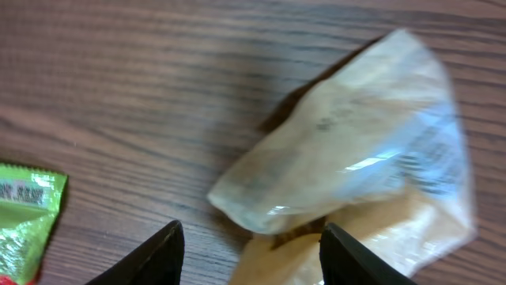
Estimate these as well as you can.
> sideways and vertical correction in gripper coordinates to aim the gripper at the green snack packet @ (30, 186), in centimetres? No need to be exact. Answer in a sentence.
Move 14 centimeters left and 2 centimeters down.
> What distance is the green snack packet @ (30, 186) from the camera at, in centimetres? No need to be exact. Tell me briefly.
Close to 16 centimeters.
